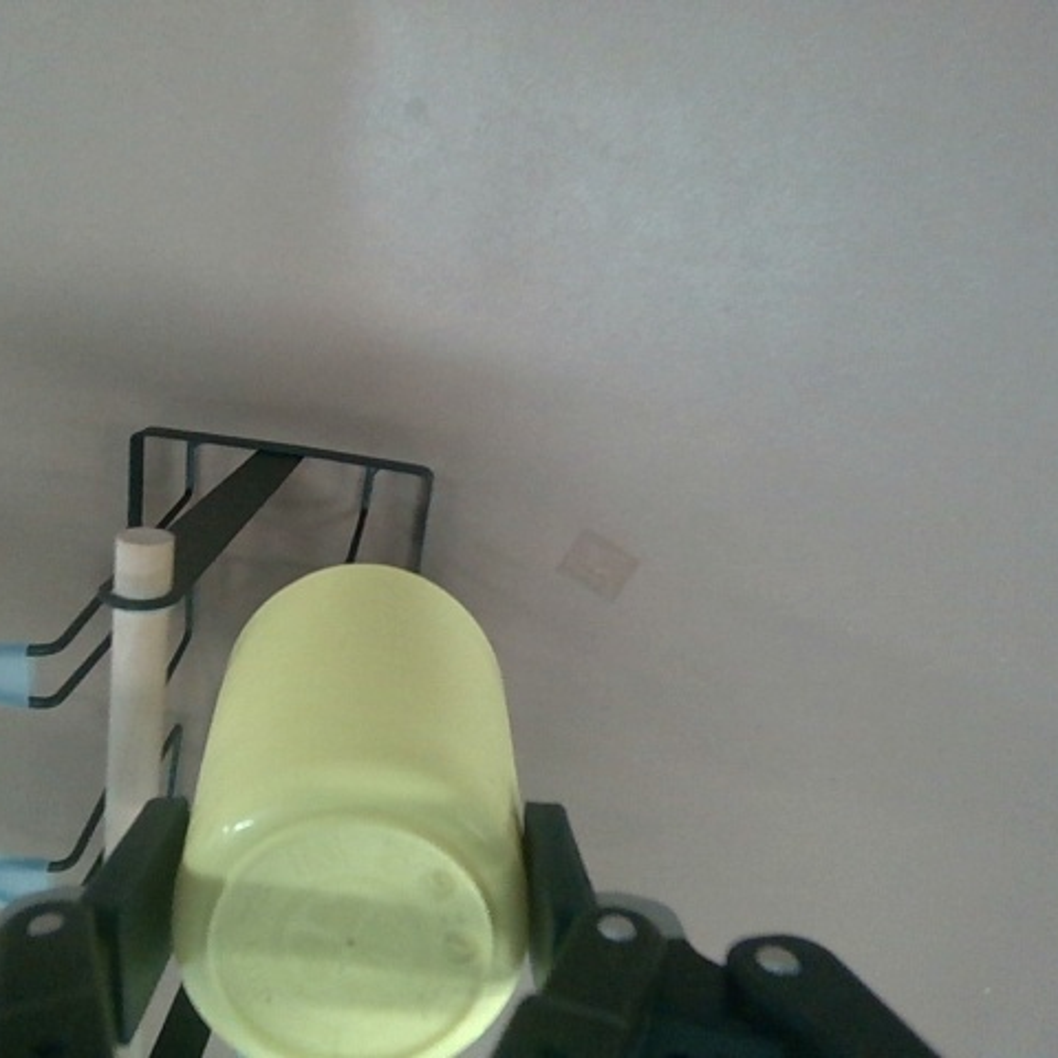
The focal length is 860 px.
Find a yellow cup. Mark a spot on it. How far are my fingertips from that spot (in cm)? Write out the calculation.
Where the fingertips would meet: pixel (361, 843), depth ≈ 16.4 cm
Yellow cup: pixel (351, 909), depth ≈ 13.2 cm
Ahead = object depth - fingertip depth = 13.2 - 16.4 = -3.2 cm
Right of the fingertips ≈ 0.1 cm
Down from the fingertips ≈ -0.1 cm
Straight-line distance = √(ahead² + right² + down²) = √((-3.2)² + 0.1² + (-0.1)²) = 3.2 cm
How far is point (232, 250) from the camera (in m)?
0.35
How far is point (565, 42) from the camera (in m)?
0.32
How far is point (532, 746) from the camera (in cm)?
40.6
